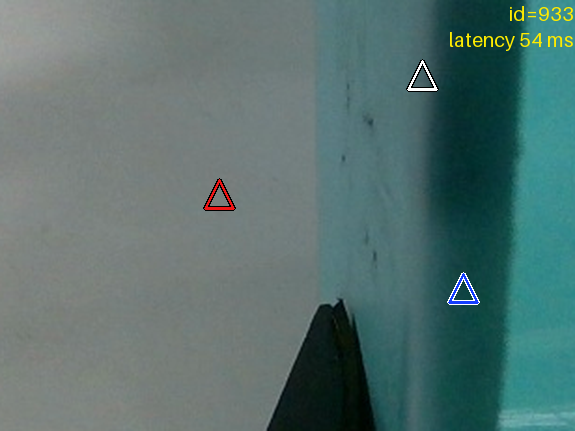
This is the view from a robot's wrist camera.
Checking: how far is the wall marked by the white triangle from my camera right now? ~2.1 in
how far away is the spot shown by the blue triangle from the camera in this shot ~2.1 in
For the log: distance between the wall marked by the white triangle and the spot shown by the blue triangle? ~0.6 in
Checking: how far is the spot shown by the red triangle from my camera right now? ~8.0 in
